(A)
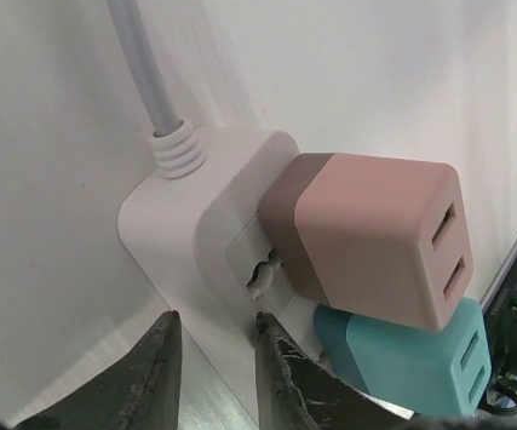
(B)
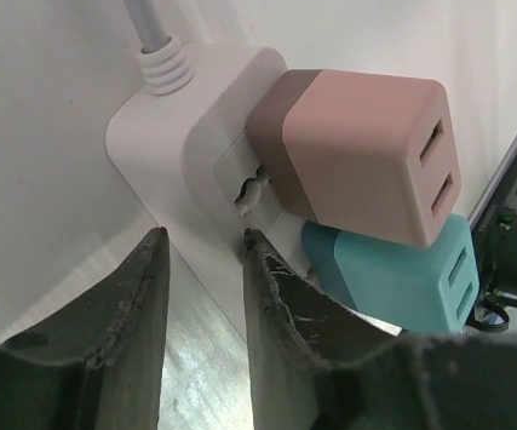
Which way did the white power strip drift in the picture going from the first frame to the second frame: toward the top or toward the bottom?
toward the top
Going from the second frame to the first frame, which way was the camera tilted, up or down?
up
